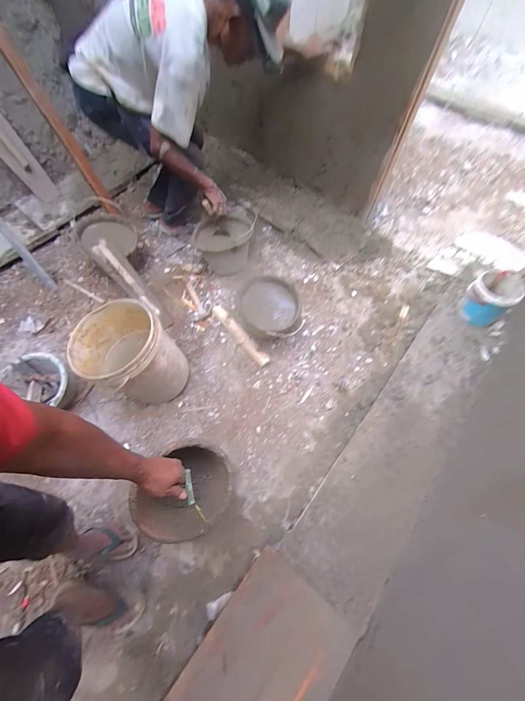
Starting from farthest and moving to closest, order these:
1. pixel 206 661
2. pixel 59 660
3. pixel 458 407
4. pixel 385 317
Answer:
pixel 385 317
pixel 458 407
pixel 206 661
pixel 59 660

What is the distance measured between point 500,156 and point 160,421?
8.982 feet

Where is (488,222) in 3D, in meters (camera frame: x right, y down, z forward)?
(1.342, -0.760, 1.660)

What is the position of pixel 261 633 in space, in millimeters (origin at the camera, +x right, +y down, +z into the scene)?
(-3, 809, 799)

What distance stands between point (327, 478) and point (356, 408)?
1.006 ft

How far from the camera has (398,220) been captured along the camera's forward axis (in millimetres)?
1665

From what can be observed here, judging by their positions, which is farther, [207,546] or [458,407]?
[458,407]

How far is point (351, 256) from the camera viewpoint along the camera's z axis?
1545mm

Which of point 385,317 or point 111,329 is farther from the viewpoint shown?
point 385,317

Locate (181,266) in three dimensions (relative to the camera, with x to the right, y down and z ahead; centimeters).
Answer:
(-43.4, -44.7, 149.7)

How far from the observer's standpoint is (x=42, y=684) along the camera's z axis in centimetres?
44.1

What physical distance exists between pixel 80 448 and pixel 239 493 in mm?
806

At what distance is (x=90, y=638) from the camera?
0.883 m

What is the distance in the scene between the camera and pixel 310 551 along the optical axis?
35.88 inches

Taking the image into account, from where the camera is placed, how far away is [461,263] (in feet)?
4.912

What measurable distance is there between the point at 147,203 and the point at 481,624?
205.6cm

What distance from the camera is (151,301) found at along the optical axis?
137.8cm

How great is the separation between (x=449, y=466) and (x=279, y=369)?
2.368 feet

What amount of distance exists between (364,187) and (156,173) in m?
1.196

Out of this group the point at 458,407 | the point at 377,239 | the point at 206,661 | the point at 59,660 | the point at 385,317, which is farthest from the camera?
the point at 377,239

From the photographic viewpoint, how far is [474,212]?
170.0 centimetres

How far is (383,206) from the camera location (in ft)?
5.593
